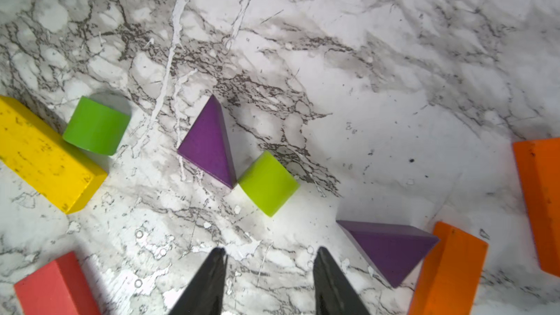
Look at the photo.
[INFO] L/R offset from the gripper to the red bar at column 60, row 300 (centimeters; use signs: + is right): -13.2
[INFO] the yellow bar at column 35, row 152 position wrt fingertips (centimeters; count right and down and forward as positive): (-15.9, -0.6, 7.0)
[INFO] forward reach from the gripper tips to the purple triangle (centimeters): 3.6
[INFO] left or right from the fingertips to the purple triangle: right
[INFO] the orange bar at column 444, row 286 offset left or right of the gripper (centimeters; positive means right): 11.5
[INFO] tool-frame move to the green stub at column 96, row 130 (centimeters; use signs: + is right and down and forward): (-12.0, -1.7, 7.9)
[INFO] the red bar at column 60, row 300 above/below tool axis (wrist cam) (centimeters; count down as positive): 6.6
[INFO] L/R offset from the gripper to the lime stub at column 268, row 183 (centimeters; use signs: + is right): -0.3
